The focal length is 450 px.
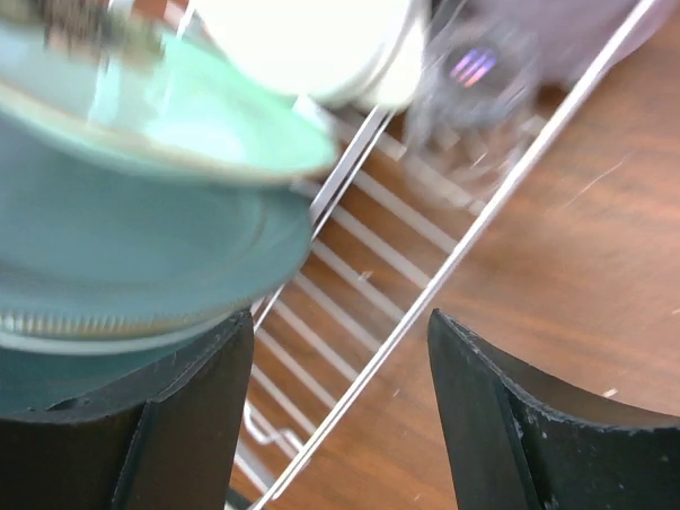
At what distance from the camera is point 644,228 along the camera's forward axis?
252 millimetres

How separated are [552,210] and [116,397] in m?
0.264

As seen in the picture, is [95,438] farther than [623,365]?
No

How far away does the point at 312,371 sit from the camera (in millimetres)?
349

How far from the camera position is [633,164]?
0.830ft

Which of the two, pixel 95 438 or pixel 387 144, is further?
pixel 387 144

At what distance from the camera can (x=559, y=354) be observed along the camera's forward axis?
0.274 m

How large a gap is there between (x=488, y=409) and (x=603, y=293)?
8.60 inches

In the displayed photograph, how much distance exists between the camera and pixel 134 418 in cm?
6.6

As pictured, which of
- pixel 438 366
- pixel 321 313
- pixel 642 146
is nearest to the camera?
pixel 438 366

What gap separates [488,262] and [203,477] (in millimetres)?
236

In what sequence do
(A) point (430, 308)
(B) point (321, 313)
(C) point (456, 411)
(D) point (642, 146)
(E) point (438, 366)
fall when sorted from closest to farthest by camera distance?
1. (C) point (456, 411)
2. (E) point (438, 366)
3. (D) point (642, 146)
4. (A) point (430, 308)
5. (B) point (321, 313)

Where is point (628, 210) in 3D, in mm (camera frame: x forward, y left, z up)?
(254, -167, 26)

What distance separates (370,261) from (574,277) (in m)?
0.134

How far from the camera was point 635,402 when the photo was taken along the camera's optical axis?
25.8cm

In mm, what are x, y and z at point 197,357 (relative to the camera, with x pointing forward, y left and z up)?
(100, 32, -23)

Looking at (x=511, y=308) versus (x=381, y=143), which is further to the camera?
(x=381, y=143)

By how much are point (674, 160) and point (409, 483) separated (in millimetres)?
269

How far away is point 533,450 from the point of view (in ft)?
0.213

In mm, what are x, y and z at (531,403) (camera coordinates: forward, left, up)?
(71, -31, -24)

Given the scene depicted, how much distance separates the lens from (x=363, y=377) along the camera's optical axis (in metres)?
0.327

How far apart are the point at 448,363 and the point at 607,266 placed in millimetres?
193

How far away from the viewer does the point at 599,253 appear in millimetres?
262
